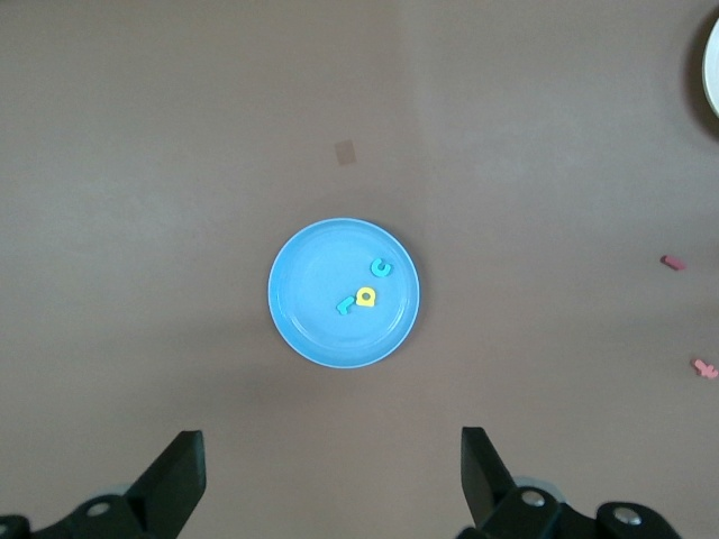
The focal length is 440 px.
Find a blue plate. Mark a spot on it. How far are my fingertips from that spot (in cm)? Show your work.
Where the fingertips would meet: pixel (335, 438), depth ≈ 16.4 cm
Blue plate: pixel (322, 266), depth ≈ 58.2 cm
Forward = object depth - fingertip depth = 58.2 - 16.4 = 41.8 cm
Right of the fingertips ≈ -4.3 cm
Down from the fingertips ≈ -7.2 cm
Total distance = sqrt(forward^2 + right^2 + down^2) = sqrt(41.8^2 + (-4.3)^2 + (-7.2)^2) = 42.6 cm
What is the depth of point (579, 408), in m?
0.584
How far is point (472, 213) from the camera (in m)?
0.566
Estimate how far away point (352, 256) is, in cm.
57.8
